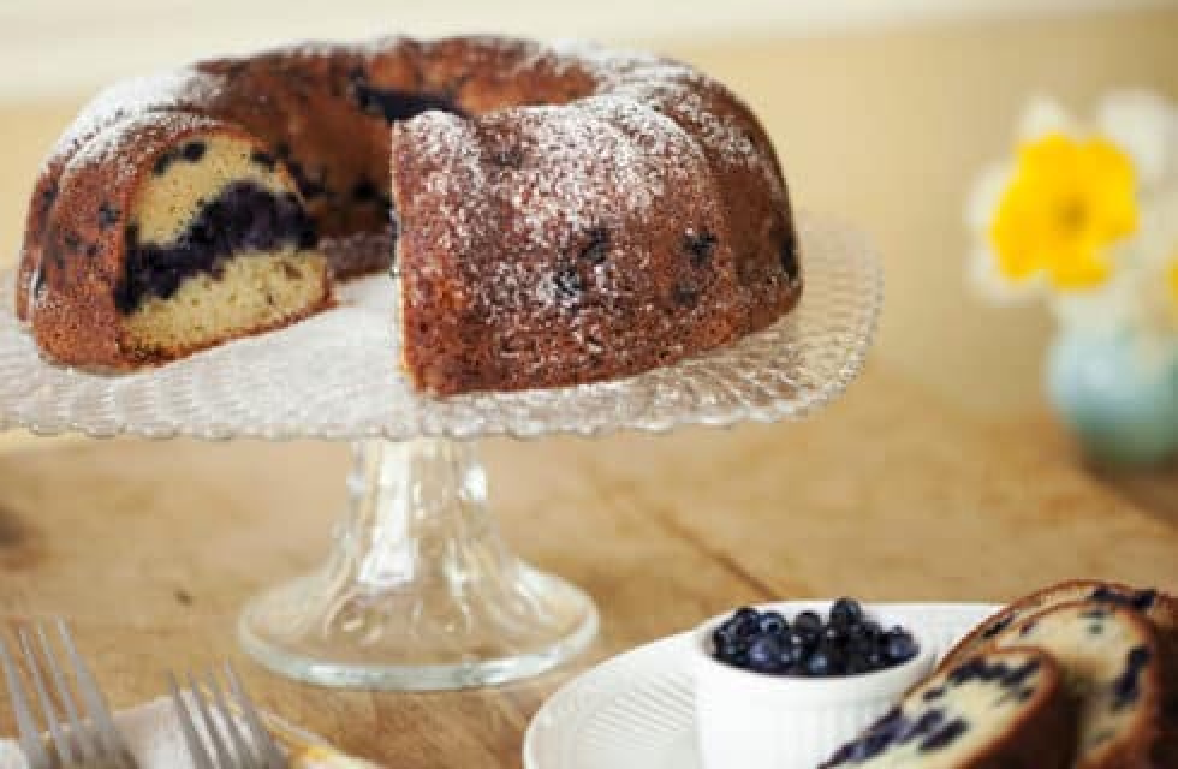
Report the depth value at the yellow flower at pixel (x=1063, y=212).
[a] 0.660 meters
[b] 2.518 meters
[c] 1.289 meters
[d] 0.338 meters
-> [c]
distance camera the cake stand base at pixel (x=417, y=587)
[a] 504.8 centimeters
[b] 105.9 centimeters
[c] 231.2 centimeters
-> [b]
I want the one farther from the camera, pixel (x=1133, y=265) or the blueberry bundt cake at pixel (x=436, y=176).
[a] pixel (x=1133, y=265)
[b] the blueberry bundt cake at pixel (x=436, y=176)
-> [a]
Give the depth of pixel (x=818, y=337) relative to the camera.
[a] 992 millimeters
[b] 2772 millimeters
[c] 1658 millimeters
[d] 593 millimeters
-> [a]
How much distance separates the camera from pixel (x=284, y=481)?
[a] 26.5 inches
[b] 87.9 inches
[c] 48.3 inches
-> [c]
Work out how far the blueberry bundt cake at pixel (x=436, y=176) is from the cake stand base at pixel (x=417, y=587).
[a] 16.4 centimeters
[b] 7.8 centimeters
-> [a]
